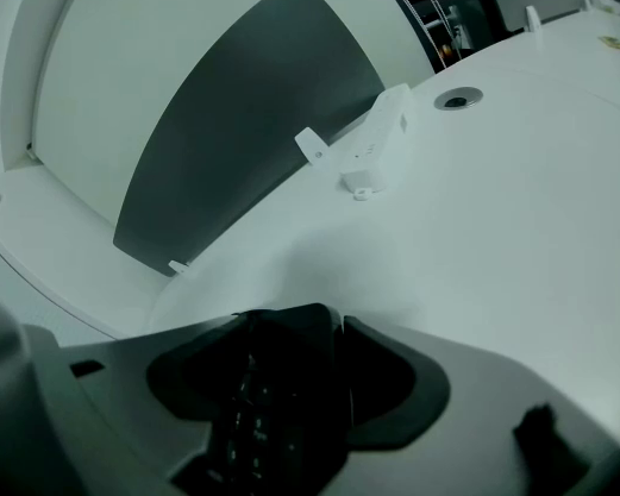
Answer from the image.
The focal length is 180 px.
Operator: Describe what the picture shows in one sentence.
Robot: A wide-angle view from above a dark gripper shows a white tabletop with a white power strip next to a dark grey panel, and a round grommet set into the surface.
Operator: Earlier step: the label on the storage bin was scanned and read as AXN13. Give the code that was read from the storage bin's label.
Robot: AXN13
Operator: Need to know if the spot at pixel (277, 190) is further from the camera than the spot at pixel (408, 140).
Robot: yep
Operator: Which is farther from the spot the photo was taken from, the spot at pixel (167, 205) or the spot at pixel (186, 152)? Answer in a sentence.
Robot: When the spot at pixel (167, 205) and the spot at pixel (186, 152) are compared by camera distance, the farther is the spot at pixel (167, 205).
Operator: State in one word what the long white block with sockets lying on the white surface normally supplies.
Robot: Electricity
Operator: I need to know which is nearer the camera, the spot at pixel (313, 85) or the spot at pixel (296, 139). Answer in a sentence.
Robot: Between the spot at pixel (313, 85) and the spot at pixel (296, 139), the one closer to the camera is the spot at pixel (313, 85).
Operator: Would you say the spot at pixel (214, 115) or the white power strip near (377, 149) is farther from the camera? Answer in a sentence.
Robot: When the spot at pixel (214, 115) and the white power strip near (377, 149) are compared by camera distance, the farther is the spot at pixel (214, 115).
